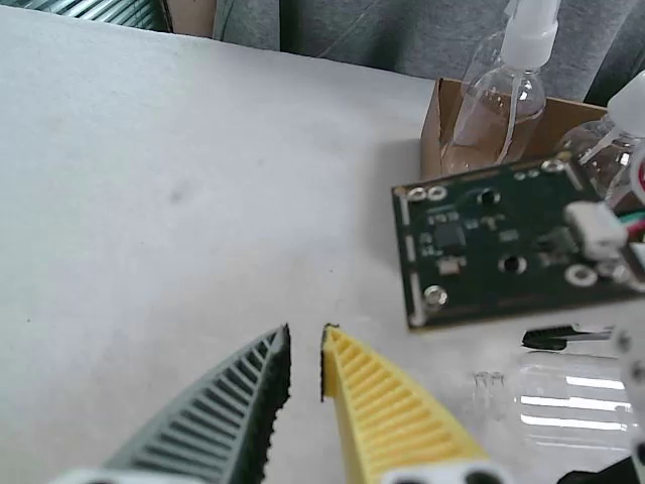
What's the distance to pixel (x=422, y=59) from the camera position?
around 0.422 m
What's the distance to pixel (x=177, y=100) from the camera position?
around 0.352 m
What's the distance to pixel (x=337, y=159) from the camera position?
around 0.326 m
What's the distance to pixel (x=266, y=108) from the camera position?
around 0.361 m
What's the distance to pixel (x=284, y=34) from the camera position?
around 0.451 m
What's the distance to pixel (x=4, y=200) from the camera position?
around 0.262 m
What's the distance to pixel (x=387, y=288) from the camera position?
around 0.250 m
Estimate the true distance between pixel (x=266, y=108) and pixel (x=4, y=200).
around 0.189 m
